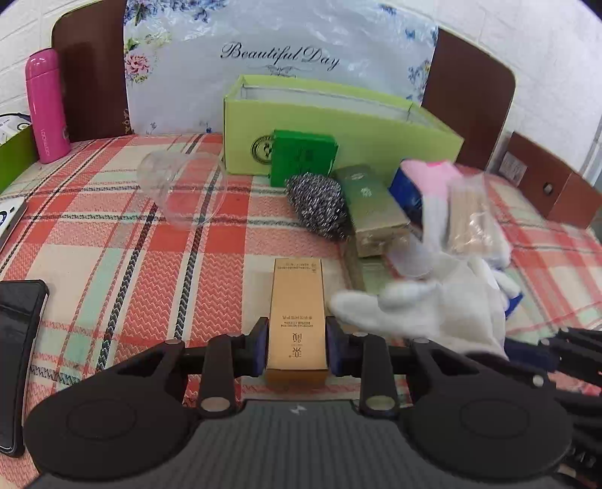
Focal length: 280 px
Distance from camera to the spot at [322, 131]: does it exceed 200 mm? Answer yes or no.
yes

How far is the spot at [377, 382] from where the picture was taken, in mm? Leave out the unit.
68

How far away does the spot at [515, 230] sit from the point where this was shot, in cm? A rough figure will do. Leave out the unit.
33

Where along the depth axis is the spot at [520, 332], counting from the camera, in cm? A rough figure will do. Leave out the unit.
20

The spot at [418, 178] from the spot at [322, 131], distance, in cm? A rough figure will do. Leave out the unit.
11

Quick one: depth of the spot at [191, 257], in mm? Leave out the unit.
211

